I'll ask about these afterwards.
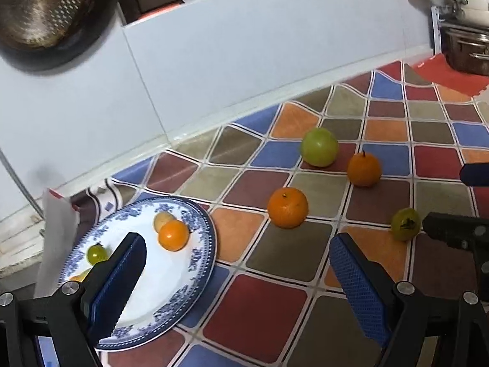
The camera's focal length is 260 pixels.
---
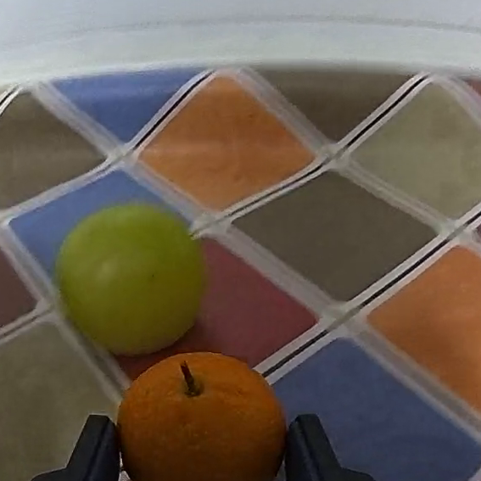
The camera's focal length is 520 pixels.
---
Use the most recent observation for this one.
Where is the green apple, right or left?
Left
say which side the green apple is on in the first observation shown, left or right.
Right
